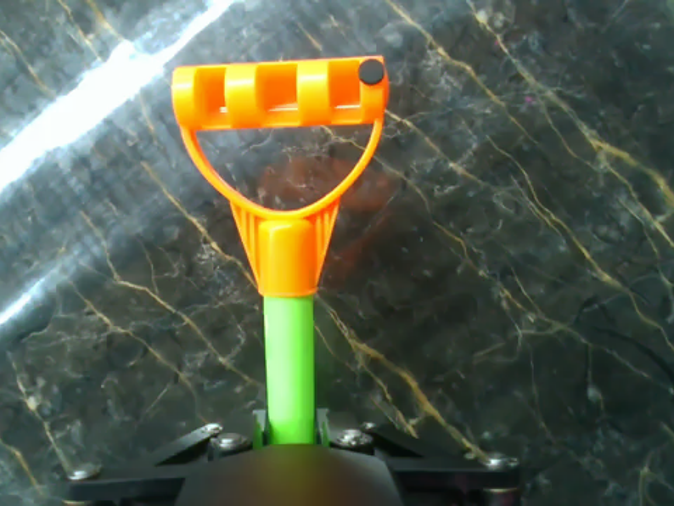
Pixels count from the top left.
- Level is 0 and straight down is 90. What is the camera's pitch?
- Around 84 degrees.
